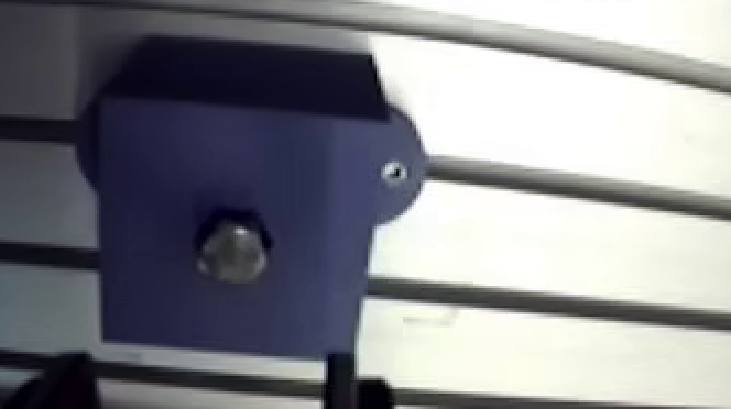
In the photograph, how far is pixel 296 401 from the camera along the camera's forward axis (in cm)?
33.3

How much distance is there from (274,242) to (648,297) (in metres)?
0.17

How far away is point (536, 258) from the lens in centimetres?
30.9

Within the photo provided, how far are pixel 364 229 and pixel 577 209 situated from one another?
11.0cm

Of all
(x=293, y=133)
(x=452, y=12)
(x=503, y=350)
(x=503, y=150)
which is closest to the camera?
(x=293, y=133)

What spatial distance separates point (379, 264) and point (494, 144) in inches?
2.39

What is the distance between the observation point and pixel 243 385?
1.088 ft

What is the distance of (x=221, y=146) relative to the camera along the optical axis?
8.32 inches

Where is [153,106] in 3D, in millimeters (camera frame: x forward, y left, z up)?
(206, 53, 25)

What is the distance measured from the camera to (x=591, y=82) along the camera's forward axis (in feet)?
0.92

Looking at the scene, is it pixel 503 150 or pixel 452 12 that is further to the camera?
pixel 503 150

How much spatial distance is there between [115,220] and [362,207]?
6.5 centimetres

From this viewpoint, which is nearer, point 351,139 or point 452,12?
point 351,139

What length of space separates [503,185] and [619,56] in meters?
0.06

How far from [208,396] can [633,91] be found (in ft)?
0.66

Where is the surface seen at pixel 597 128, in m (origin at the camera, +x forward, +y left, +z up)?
(0.289, -0.081, 0.028)

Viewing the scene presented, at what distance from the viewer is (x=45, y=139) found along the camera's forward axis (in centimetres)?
28.2

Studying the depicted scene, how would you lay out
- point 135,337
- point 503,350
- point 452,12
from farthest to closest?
point 503,350
point 452,12
point 135,337

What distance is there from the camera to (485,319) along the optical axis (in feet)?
1.05

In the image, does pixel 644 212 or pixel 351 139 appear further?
pixel 644 212

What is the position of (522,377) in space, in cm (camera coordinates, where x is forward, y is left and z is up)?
(33.2, -6.4, -6.9)

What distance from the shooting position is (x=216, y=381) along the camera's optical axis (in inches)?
13.03

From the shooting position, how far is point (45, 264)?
0.30m
